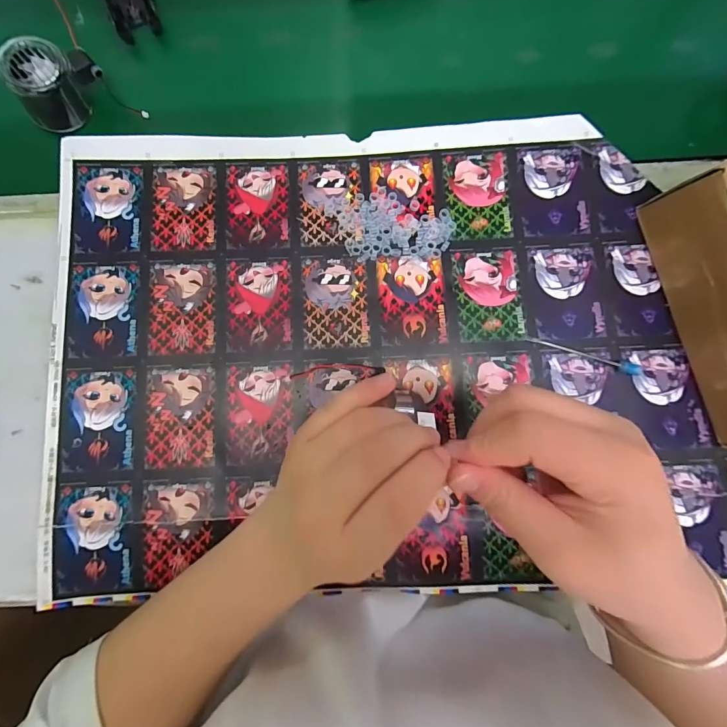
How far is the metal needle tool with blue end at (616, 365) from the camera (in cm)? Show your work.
Opposite edges: (529, 336), (642, 374)
Real span ≈ 9.9 cm
Apparent span = √((642 - 529)² + (374 - 336)²) = 119 px
Focal length ≈ 380 px
Depth = focal length · real span / apparent span = 380 · 9.9 / 119 = 31.6 cm
